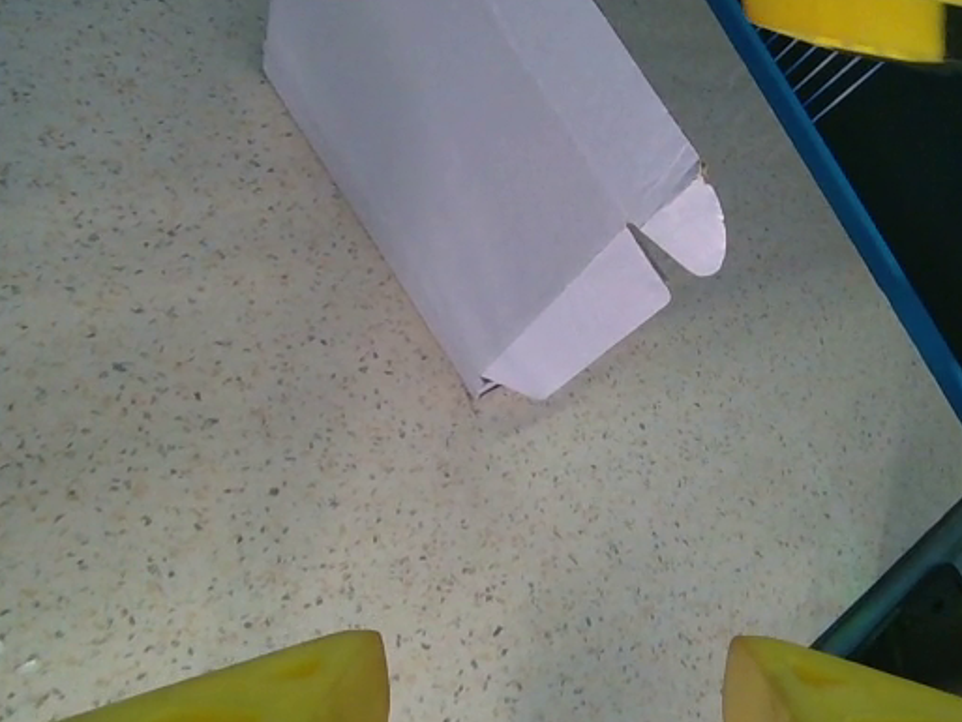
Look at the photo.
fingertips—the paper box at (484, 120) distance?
Around 209 mm
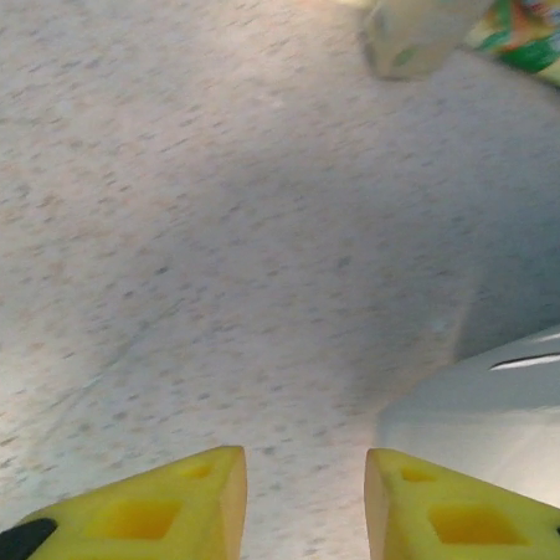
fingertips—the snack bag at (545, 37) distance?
Around 353 mm
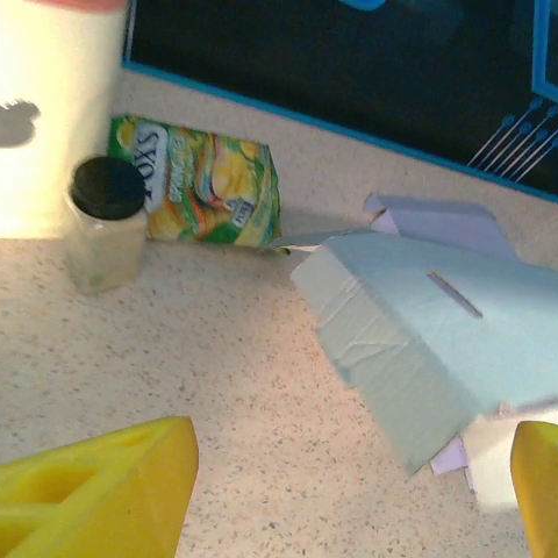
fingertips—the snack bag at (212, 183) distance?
Around 361 mm
